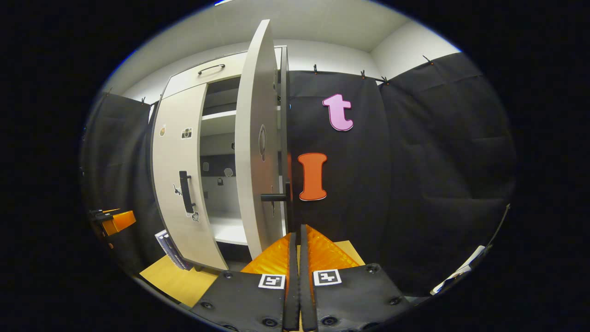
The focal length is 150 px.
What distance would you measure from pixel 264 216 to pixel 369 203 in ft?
2.695

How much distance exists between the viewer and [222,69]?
30.4 centimetres

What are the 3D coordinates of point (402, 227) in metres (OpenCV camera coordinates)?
(0.653, 0.405, 0.670)

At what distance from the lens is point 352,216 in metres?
0.807

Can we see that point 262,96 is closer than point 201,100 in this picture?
Yes

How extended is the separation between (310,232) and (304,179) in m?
0.653

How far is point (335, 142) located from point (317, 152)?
0.394 feet

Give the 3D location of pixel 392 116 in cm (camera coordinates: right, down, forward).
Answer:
(62.9, -38.7, 75.3)

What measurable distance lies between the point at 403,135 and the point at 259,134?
893mm

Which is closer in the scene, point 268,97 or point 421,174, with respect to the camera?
point 268,97

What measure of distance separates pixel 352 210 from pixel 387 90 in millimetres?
949

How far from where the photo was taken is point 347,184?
79.4cm

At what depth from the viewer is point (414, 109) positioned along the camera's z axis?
0.578 meters

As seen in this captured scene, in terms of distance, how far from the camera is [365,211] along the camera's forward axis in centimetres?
80.8

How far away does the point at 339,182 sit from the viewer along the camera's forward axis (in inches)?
31.16

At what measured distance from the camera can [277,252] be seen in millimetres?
93

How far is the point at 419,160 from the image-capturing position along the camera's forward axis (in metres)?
0.603

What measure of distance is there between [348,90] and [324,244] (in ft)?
3.173

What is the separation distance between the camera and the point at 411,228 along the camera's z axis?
60.3 centimetres

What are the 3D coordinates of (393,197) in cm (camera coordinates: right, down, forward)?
(61.9, 20.2, 77.7)

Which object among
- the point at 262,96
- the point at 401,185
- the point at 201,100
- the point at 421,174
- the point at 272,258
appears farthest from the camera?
the point at 401,185

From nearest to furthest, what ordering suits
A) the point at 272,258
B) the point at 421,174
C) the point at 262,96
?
the point at 272,258 < the point at 262,96 < the point at 421,174

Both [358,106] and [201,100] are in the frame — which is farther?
[358,106]
